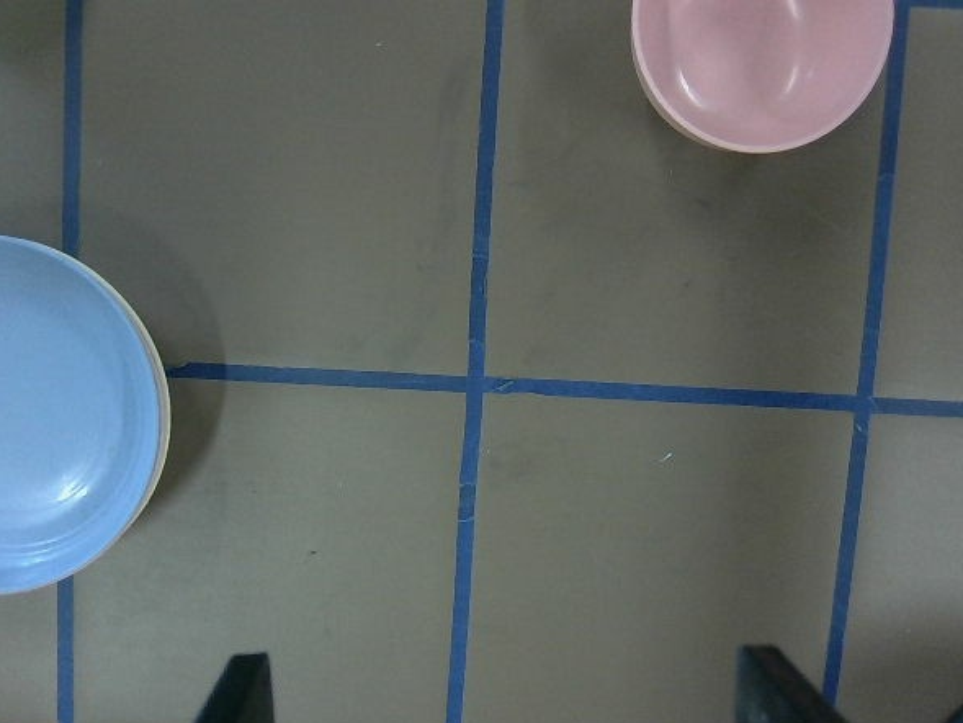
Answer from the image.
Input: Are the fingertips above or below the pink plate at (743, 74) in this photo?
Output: Below
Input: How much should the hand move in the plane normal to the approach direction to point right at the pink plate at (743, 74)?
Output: 16.2 cm right, then 21.7 cm up
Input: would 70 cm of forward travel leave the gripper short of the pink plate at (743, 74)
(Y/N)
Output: N
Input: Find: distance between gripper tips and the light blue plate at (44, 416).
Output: About 39.2 cm
